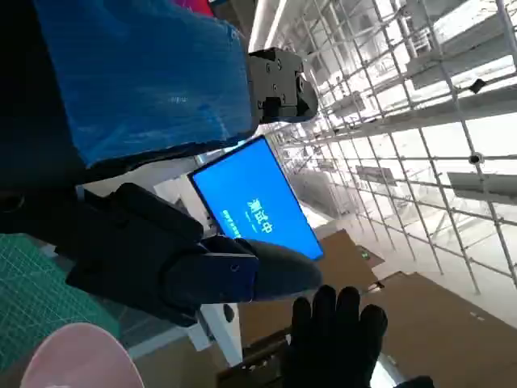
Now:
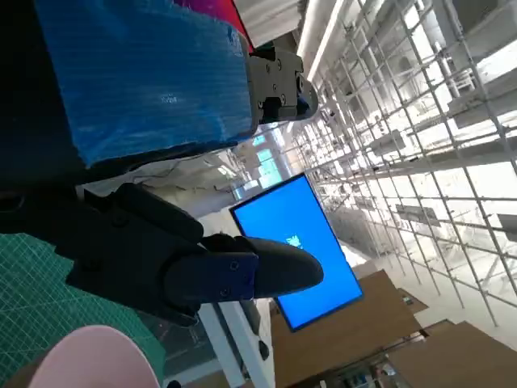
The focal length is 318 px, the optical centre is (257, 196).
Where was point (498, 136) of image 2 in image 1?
[451, 96]
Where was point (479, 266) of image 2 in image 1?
[429, 221]
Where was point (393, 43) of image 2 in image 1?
[354, 0]
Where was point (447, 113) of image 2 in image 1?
[404, 74]
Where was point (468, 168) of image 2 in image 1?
[423, 129]
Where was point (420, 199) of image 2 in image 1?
[378, 160]
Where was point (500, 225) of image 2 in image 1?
[449, 183]
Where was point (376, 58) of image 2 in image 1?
[338, 15]
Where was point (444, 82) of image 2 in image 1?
[403, 42]
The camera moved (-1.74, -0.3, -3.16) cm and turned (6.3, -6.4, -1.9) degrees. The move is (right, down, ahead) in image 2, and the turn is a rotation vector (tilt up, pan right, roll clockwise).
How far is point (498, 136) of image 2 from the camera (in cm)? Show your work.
Match in image 1: (451, 96)
Lens distortion: small
Without the rotation = (451, 96) rotated by (-6.3, 6.4, 1.9) degrees = (500, 134)
Parallax in x = 500 - 498 = 2 px, too small to triangulate
Depth ~ 254.7 cm
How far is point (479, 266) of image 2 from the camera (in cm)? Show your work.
Match in image 1: (429, 221)
Lens distortion: small
Without the rotation = (429, 221) rotated by (-6.3, 6.4, 1.9) degrees = (480, 267)
Parallax in x = 480 - 479 = 1 px, too small to triangulate
Depth ~ 359.4 cm
